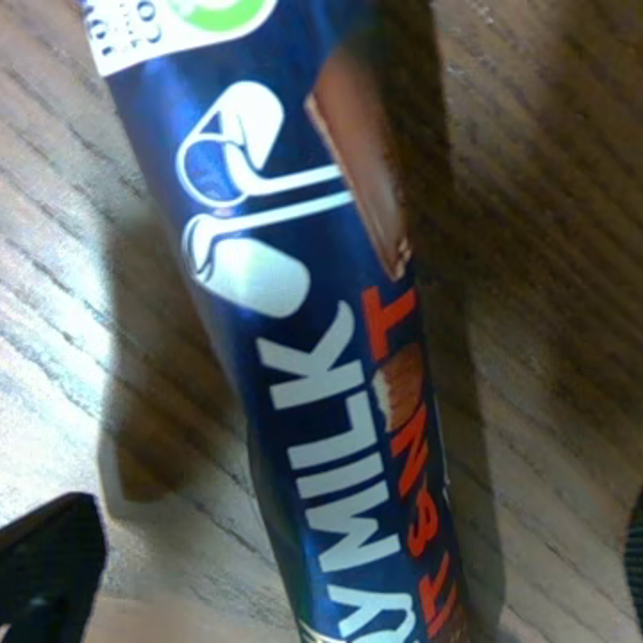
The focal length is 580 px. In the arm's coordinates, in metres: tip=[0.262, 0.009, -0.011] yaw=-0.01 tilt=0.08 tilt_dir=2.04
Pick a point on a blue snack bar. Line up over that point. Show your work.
Blue snack bar: at (238, 74)
Going straight down, the gripper lands at: (354, 512)
Error right in the picture ≈ -0.009 m
Error up in the picture ≈ 0.068 m
Picture right, in the arm's axes = (cos(yaw), sin(yaw)) = (cos(-0.01), sin(-0.01)) = (1.000, -0.010)
Picture up, in the arm's axes = (-sin(yaw), cos(yaw)) = (0.010, 1.000)
Move = error right × picture right + error up × picture up = -0.009 × (1.000, -0.010) + 0.068 × (0.010, 1.000) = (-0.008, 0.068) m
New position = tip + move = (0.262, 0.009) + (-0.008, 0.068) = (0.254, 0.077) m
Length of the move = √((-0.008)² + 0.068²) = 0.068 m
Lined up before moving (within 0.02 m)? 0.068 ≥ 0.02, so no
